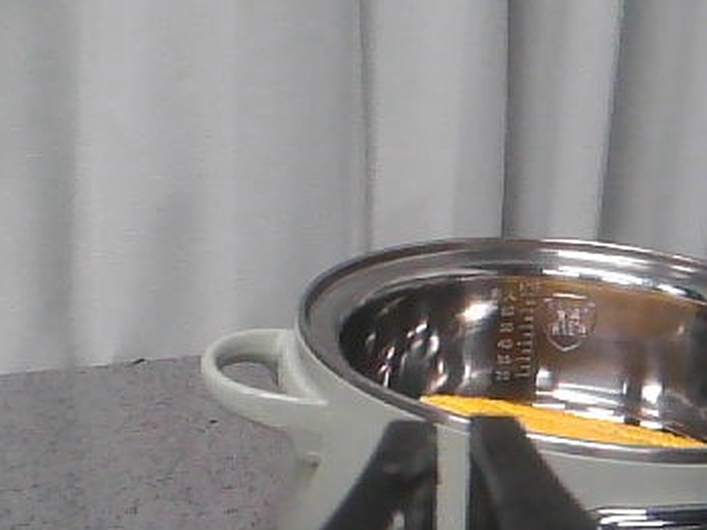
### How far off is the point at [147, 236] from whoever took this picture? Answer in a sentence.
The z-distance from the camera to the point at [147, 236] is 26.5 in.

### Depth-wise, the point at [695, 210] or the point at [124, 120]: which comes first? Answer in a sentence.
Comparing the point at [695, 210] and the point at [124, 120], the smaller distance from the camera belongs to the point at [124, 120].

### How far are the point at [480, 65] and the point at [695, 210] from each other? Answer in a sentence.
The point at [480, 65] and the point at [695, 210] sit about 9.4 in from each other.

### Check whether the distance from the camera to the point at [529, 179] exceeds 60 in. Yes or no?
No

### What's the range from the camera to the point at [454, 15]? Answer in a sentence.
The photo places the point at [454, 15] at a depth of 27.0 in.

### Please report the distance between the lens and the point at [614, 23]. Answer in a sentence.
The distance from the camera to the point at [614, 23] comes out to 28.4 in.

